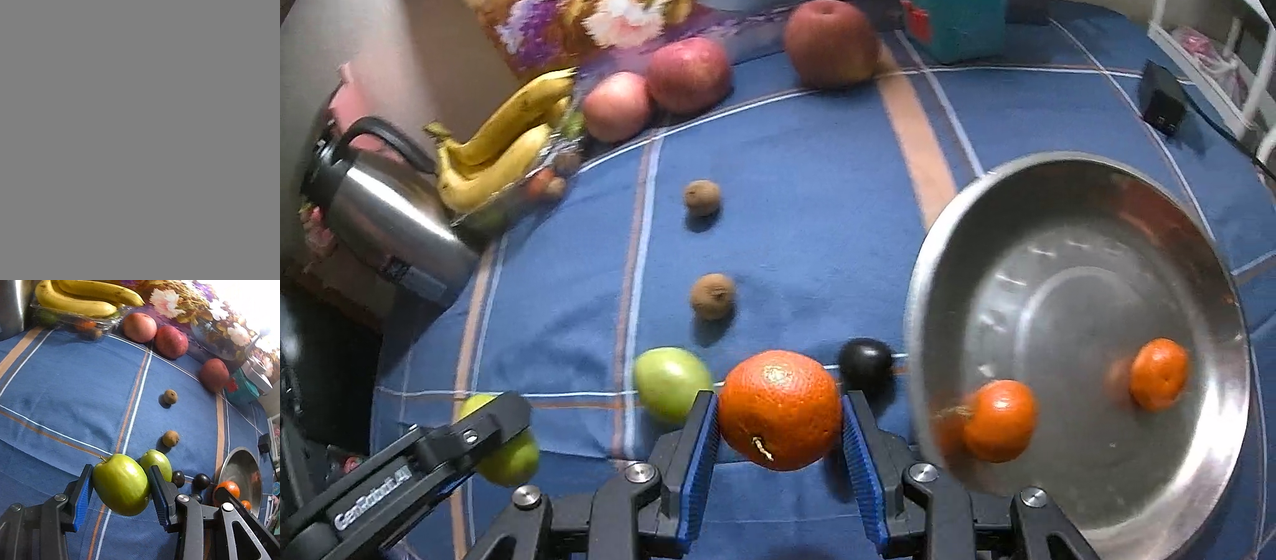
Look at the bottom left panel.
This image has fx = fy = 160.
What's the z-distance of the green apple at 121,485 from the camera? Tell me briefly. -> 9.0 cm.
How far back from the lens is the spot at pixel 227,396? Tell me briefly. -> Its depth is about 39.4 cm.
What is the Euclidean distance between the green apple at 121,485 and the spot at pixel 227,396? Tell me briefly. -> That's roughly 41.8 cm.
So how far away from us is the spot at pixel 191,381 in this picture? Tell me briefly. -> 33.3 cm.
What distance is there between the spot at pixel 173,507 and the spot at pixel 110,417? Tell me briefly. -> 16.6 cm
